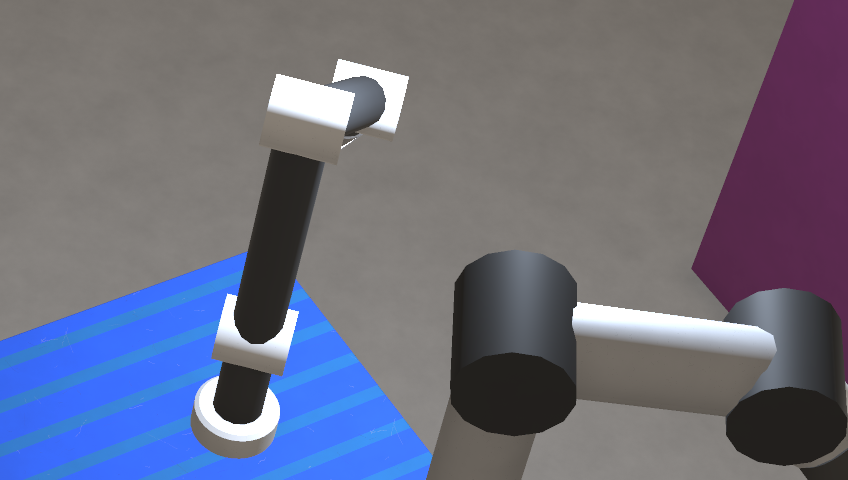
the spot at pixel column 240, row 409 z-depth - 3.12 m.
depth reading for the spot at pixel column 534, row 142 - 4.58 m.
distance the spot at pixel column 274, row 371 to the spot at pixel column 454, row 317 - 0.46 m.
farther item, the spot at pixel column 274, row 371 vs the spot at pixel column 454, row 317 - The spot at pixel column 274, row 371.
